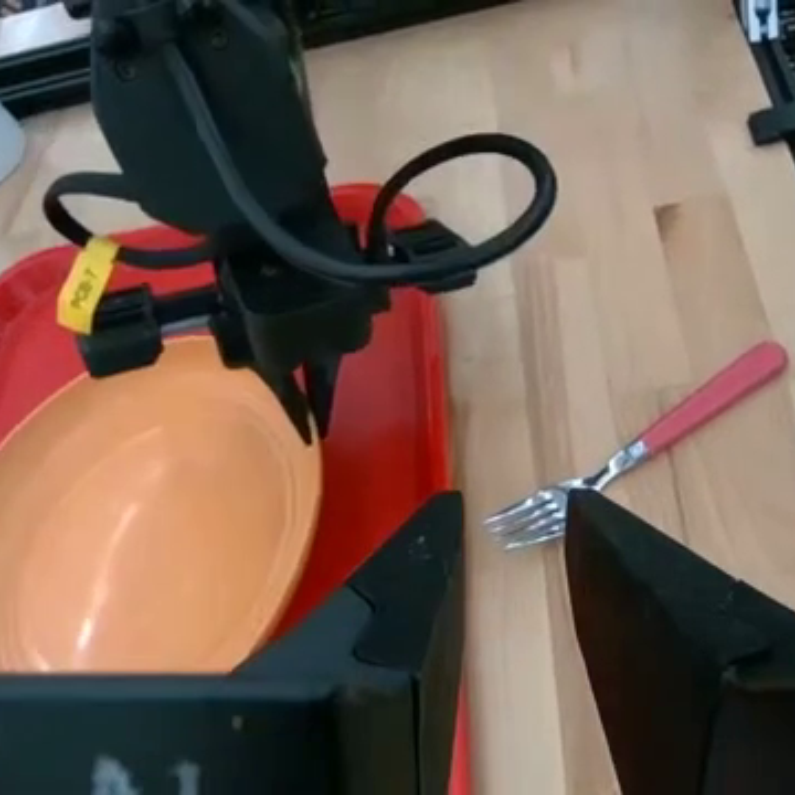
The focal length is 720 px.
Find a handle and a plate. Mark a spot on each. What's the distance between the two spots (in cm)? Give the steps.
Handle: at (760, 365), depth ≈ 38.4 cm
Plate: at (118, 559), depth ≈ 41.6 cm
Difference in the image plane ≈ 37.8 cm
Depth difference = 41.6 − 38.4 = 3.2 cm
Distance = √(difference in the image plane² + depth difference²) = √(37.8² + 3.2²) = 37.9 cm
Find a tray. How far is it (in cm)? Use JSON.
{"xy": [14, 361], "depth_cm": 51.7}
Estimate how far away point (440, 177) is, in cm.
51.1
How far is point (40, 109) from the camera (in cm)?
65.6
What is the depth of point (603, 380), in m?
0.408
